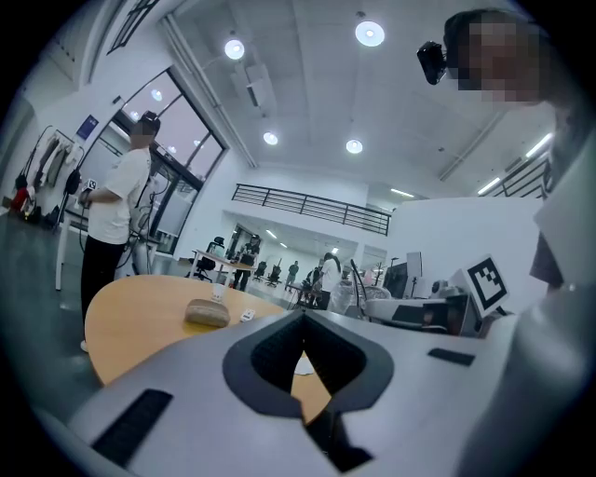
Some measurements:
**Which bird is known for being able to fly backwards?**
The hummingbird is known for being able to fly backwards.

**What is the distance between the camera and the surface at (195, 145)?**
3.38 m

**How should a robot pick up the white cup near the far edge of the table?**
Grip it gently around the sides and keep it upright in case there is something in it.

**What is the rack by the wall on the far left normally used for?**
Hanging clothes

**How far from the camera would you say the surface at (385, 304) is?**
0.15 m

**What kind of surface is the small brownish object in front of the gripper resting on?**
It is resting on a light wooden tabletop with a rounded edge.

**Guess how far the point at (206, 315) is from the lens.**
0.41 m

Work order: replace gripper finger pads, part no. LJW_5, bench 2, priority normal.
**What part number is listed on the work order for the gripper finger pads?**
The part number listed is LJW_5.

